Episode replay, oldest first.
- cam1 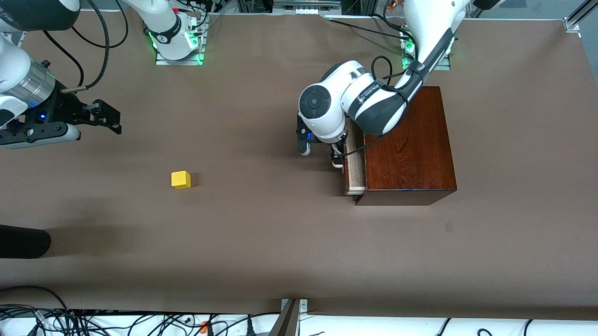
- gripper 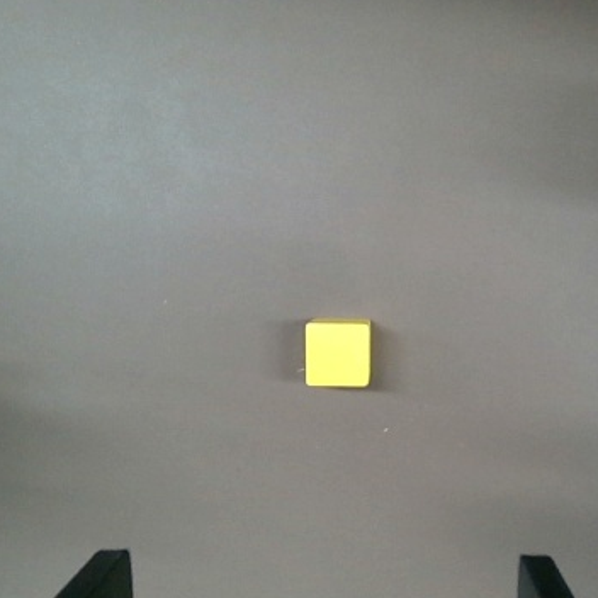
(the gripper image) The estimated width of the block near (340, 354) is 5.6cm.
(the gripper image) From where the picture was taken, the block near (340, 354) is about 53.9cm away.
